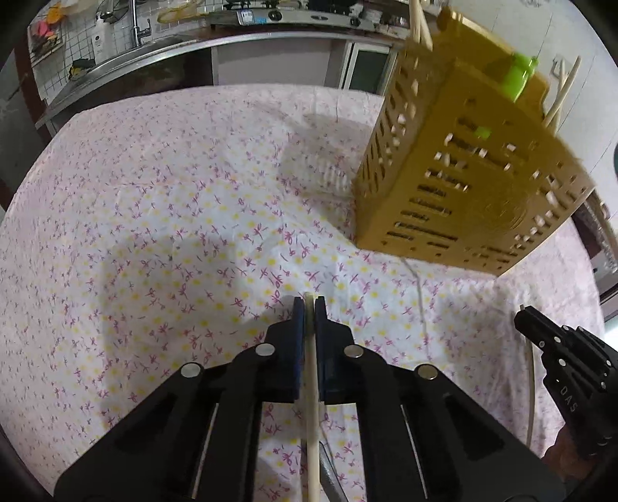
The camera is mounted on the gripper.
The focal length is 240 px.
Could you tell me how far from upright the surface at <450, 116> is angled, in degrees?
1°

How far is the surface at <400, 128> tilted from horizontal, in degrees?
88°

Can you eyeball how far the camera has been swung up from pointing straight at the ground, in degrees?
30°

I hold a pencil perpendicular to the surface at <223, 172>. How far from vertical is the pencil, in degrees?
0°

